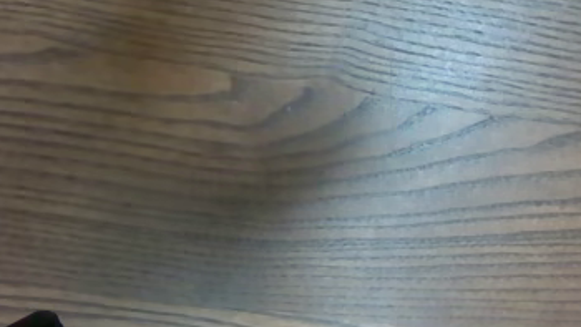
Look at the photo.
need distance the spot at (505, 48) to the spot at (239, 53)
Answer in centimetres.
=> approximately 13.2 cm
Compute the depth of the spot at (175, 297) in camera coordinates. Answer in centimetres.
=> approximately 28.8 cm
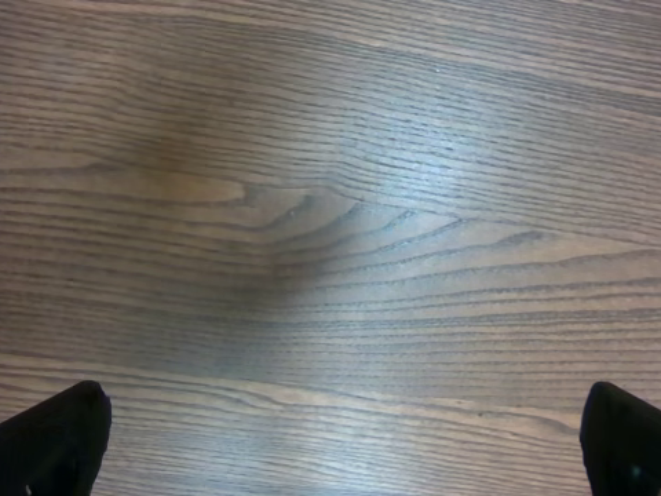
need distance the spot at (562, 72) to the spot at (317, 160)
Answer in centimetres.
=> approximately 15.5 cm
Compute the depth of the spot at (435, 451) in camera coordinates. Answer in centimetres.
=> approximately 30.1 cm
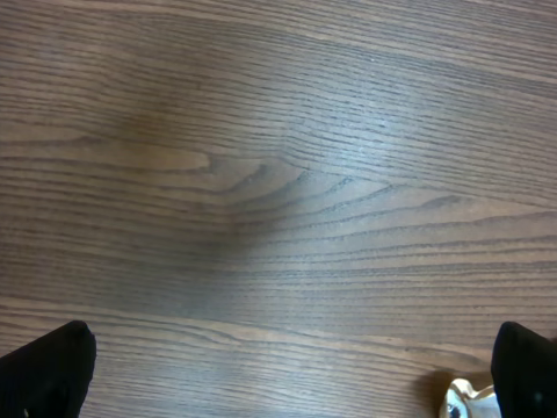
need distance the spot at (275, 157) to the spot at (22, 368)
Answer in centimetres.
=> approximately 21.0 cm
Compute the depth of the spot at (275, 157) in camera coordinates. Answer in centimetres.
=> approximately 26.6 cm
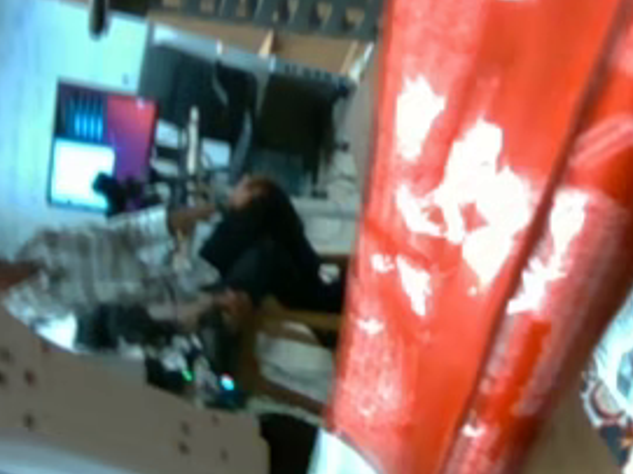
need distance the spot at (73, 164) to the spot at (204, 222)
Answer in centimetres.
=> approximately 81.6 cm
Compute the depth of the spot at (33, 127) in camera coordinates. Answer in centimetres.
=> approximately 383.4 cm
